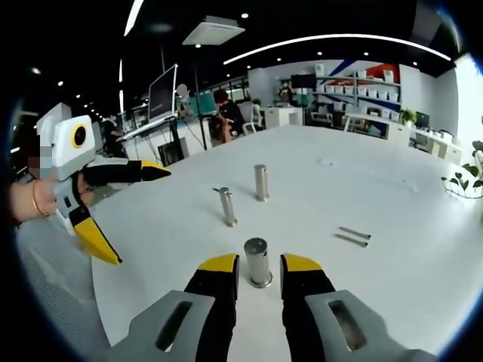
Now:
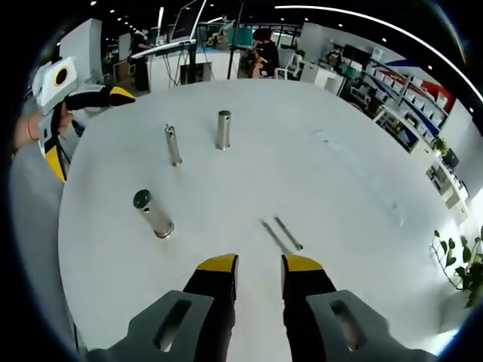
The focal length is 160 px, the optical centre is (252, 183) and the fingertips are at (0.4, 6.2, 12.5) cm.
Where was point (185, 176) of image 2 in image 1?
[247, 230]
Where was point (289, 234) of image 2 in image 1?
[357, 233]
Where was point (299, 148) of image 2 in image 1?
[318, 177]
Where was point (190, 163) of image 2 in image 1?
[245, 219]
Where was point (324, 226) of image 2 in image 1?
[373, 217]
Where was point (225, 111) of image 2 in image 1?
[260, 165]
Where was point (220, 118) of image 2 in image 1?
[257, 172]
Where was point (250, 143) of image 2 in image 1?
[282, 188]
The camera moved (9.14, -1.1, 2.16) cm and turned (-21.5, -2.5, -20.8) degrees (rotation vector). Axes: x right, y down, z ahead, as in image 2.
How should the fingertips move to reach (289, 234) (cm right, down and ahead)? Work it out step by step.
Same point in image 1: (357, 233)
Lens distortion: too large to triangulate
Depth by eye: about 18.0 cm
Right of the camera: about 4.4 cm
Down from the camera: about 6.1 cm
From the fingertips = (right, down, depth) - fingertips = (4.4, 6.1, 18.0) - (0.4, 6.2, 12.5) = (4.0, -0.1, 5.5) cm
Between the fingers? no
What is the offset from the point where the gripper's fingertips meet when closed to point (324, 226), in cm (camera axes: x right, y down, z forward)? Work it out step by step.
Same point in image 1: (373, 217)
Lens distortion: too large to triangulate
Depth by eye: about 19.5 cm
Right of the camera: about 9.8 cm
Down from the camera: about 5.8 cm
From the fingertips = (right, down, depth) - fingertips = (9.8, 5.8, 19.5) - (0.4, 6.2, 12.5) = (9.4, -0.4, 7.0) cm
Between the fingers? no
